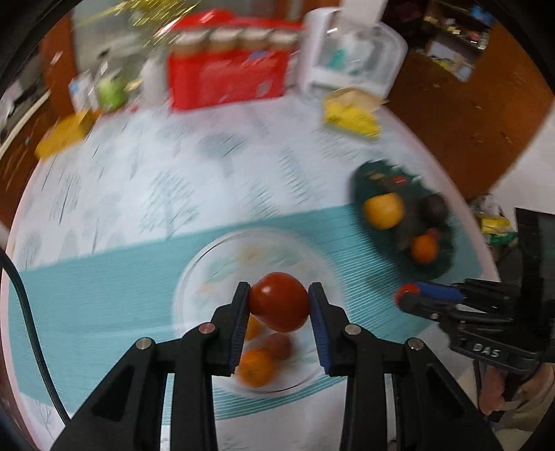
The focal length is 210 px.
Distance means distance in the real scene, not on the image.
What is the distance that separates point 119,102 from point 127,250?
0.443 meters

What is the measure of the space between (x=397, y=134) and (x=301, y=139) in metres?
0.345

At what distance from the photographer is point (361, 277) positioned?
0.871 feet

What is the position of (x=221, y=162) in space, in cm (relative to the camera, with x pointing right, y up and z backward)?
(-9.0, 11.9, -32.7)

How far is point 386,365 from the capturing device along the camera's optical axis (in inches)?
2.39

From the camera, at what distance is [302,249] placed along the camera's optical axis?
0.895ft

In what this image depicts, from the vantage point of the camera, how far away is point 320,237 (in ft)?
0.938

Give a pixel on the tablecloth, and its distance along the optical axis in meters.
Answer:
(104, 288), 0.199 meters

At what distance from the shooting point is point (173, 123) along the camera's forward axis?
14.48 inches

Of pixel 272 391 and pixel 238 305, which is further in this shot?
pixel 272 391

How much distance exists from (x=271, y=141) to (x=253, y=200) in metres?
0.147

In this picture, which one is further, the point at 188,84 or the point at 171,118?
the point at 171,118

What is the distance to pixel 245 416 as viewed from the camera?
16.3 cm

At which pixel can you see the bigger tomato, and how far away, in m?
[279, 305], 0.107 m

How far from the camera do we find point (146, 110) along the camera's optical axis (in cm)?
38.9

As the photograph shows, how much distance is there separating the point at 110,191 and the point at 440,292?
1.505ft

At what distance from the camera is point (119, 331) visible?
7.08 inches

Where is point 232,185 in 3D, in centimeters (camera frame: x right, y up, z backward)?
(-6.4, 7.4, -30.6)

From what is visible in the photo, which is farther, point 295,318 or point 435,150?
point 435,150
